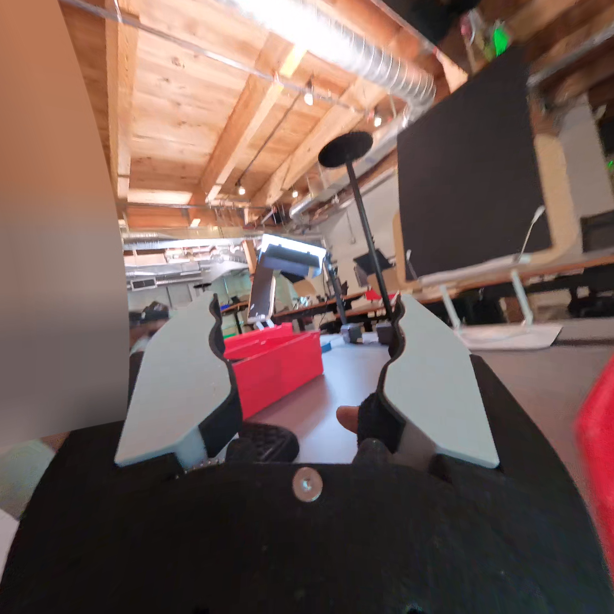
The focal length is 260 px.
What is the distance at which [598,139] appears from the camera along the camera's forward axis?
15.598 ft

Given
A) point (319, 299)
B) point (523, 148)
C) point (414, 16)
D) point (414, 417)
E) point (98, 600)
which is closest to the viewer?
point (98, 600)

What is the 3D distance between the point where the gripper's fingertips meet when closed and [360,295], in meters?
2.937

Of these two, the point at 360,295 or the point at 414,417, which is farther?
the point at 360,295

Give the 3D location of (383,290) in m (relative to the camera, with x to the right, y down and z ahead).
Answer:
(0.555, -0.117, 1.866)

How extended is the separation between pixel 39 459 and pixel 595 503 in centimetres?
54.1

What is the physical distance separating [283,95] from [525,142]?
360.0cm

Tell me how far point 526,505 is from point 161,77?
12.286 ft

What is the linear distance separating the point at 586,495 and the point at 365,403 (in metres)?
0.186

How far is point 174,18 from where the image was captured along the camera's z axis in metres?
2.110

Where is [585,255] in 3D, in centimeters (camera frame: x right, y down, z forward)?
(156.4, -28.9, 144.9)

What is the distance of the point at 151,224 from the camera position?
16.205 ft

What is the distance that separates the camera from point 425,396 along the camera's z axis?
0.072m

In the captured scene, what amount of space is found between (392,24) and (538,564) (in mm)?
3946

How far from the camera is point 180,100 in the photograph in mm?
2867

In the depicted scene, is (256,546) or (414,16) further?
(414,16)

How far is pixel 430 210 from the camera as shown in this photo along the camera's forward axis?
2.033 feet

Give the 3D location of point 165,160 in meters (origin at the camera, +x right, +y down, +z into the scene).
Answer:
(-2.062, -2.137, 3.762)

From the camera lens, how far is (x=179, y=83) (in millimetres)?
2679

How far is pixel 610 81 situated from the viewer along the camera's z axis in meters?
4.462

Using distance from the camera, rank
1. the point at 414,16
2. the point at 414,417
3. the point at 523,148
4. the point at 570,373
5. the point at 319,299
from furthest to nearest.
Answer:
the point at 319,299
the point at 414,16
the point at 523,148
the point at 570,373
the point at 414,417

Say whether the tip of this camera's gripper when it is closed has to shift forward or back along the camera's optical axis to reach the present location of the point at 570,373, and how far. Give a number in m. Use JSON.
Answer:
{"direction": "forward", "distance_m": 0.196}

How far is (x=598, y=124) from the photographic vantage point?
4.930 metres

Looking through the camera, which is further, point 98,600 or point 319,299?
point 319,299

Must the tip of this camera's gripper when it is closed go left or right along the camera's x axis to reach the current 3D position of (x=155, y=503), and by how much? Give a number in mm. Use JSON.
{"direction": "left", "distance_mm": 27}

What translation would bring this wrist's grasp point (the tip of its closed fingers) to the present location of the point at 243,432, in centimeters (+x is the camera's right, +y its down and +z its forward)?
(-8.8, 18.5, 21.7)

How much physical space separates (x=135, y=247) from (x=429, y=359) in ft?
17.786
